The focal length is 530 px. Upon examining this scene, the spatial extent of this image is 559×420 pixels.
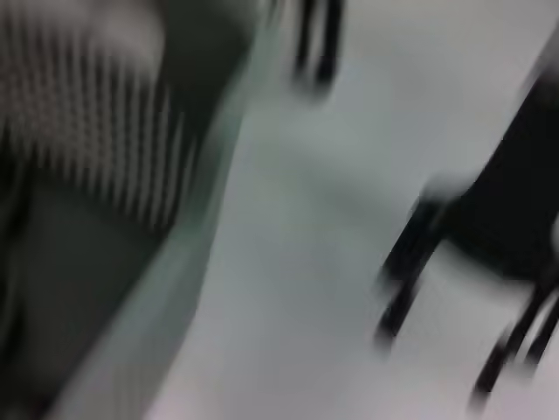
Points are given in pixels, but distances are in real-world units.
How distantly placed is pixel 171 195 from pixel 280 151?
151mm

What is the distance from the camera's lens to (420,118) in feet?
1.77

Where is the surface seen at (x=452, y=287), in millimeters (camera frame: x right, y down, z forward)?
(143, 59, 428)

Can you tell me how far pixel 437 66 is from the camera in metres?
0.59

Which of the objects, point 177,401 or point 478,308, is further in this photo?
point 478,308

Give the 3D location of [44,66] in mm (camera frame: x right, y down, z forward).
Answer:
(-134, -86, 314)

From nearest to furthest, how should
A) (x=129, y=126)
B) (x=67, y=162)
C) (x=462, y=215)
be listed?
(x=462, y=215), (x=129, y=126), (x=67, y=162)

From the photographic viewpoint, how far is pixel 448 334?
402 millimetres

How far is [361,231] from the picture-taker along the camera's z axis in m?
0.44

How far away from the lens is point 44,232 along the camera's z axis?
38.0 cm

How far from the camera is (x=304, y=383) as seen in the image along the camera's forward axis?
359mm

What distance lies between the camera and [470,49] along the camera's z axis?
0.62 m

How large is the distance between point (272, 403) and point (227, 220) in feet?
0.48

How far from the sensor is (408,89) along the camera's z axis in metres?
0.56

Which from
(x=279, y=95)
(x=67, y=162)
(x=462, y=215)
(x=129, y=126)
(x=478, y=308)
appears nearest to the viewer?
(x=462, y=215)

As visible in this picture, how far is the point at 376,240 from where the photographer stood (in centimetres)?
44.0

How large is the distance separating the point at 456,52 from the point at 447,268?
0.30 metres

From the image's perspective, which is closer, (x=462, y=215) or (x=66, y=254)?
(x=462, y=215)

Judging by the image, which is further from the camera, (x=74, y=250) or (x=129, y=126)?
(x=74, y=250)

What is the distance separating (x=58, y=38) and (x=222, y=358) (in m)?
0.22

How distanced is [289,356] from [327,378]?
1.15 inches

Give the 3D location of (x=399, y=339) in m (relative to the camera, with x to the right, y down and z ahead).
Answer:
(0.092, 0.092, 0.392)

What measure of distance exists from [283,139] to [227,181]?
0.07m
